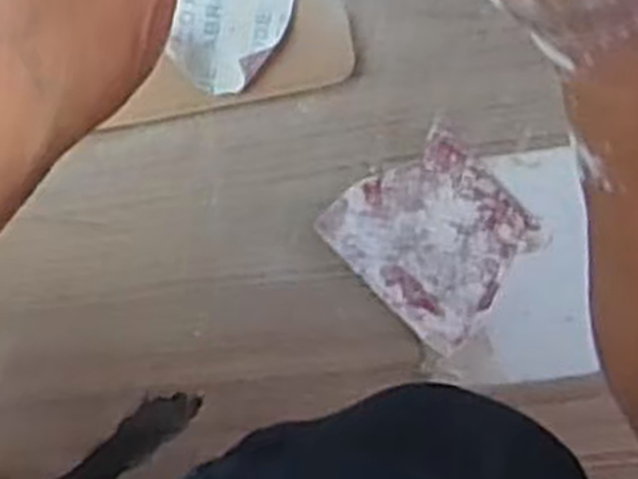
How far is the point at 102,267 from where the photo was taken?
0.71 meters

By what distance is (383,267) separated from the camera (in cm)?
68.6

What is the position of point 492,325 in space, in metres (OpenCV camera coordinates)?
(0.112, 0.056, 0.684)

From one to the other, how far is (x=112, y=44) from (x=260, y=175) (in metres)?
0.39

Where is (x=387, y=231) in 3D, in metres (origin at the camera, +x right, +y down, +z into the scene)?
(0.044, -0.005, 0.684)

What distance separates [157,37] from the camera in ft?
1.02

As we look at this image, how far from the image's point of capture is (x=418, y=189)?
2.233 ft

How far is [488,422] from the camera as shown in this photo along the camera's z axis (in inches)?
14.19

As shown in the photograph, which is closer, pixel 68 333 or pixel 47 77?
pixel 47 77

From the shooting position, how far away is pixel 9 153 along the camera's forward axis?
303 mm

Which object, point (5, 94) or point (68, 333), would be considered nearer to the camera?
point (5, 94)

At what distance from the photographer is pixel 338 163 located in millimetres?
684

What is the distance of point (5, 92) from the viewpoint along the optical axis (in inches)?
11.68

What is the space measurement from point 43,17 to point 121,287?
0.43m

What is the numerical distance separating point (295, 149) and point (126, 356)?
0.583ft

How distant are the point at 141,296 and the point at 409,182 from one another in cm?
19.2

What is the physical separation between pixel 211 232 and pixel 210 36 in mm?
127

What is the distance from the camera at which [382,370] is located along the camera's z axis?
68.5 cm

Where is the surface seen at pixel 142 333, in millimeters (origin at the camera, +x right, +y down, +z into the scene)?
(-117, 63, 706)

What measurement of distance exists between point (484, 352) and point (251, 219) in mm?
175
